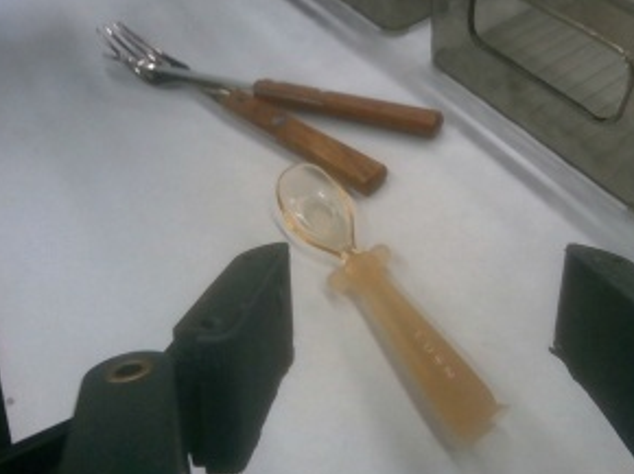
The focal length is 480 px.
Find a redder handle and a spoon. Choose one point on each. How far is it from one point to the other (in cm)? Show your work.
Redder handle: pixel (394, 116), depth ≈ 22.9 cm
Spoon: pixel (315, 204), depth ≈ 21.4 cm
Gap across the image ≈ 5.6 cm
Depth gap = 22.9 − 21.4 = 1.5 cm
Distance = √(gap across the image² + depth gap²) = √(5.6² + 1.5²) = 5.8 cm
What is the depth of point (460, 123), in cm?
23.8
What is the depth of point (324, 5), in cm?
30.9
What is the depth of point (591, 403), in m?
0.158
